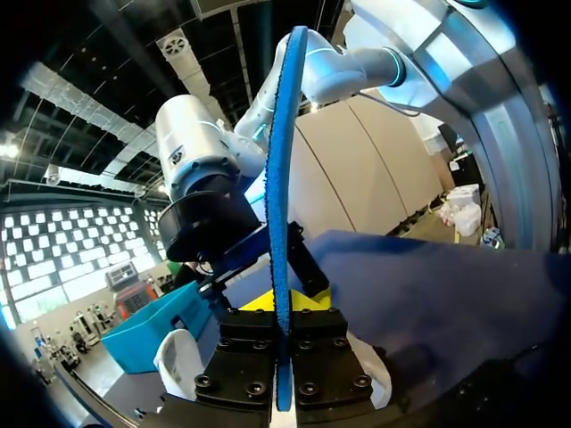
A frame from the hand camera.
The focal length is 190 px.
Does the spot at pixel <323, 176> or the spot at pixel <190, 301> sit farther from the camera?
the spot at pixel <323, 176>
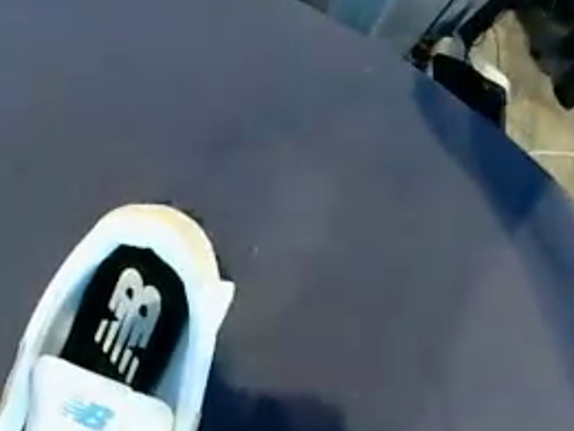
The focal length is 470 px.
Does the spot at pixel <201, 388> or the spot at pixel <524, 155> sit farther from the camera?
the spot at pixel <524, 155>
